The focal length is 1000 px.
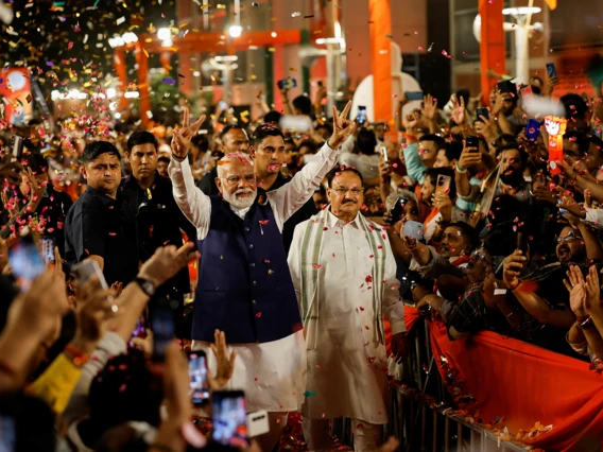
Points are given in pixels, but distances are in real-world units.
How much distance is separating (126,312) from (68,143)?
29.1 ft

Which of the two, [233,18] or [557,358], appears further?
[233,18]

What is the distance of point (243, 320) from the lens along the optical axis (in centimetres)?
639

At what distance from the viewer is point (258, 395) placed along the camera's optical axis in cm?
643

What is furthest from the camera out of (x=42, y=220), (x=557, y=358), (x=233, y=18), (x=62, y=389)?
(x=233, y=18)

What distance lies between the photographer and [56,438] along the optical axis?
2837mm

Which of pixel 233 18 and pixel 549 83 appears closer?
pixel 549 83

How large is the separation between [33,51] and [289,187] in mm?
8967

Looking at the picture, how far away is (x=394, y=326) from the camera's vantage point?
22.9 feet

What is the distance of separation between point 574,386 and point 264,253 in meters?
2.11

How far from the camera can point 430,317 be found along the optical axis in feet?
23.6

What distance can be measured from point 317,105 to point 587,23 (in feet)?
17.4

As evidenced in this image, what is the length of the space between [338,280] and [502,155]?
7.75 ft

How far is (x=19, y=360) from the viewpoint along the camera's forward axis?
2.77 metres

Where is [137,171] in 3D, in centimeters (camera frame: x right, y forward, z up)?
(-136, 831, 45)

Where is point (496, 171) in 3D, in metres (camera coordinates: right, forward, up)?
(1.72, 8.90, 0.48)

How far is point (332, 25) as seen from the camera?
2456cm

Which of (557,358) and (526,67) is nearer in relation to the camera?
(557,358)

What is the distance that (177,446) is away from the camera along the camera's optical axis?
9.32 ft

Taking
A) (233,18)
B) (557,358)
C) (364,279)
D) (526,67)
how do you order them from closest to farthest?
(557,358) < (364,279) < (526,67) < (233,18)

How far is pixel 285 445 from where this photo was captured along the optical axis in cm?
797

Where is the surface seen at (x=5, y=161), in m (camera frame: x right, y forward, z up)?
(-1.67, 5.64, 0.36)

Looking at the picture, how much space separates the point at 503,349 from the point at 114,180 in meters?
3.00
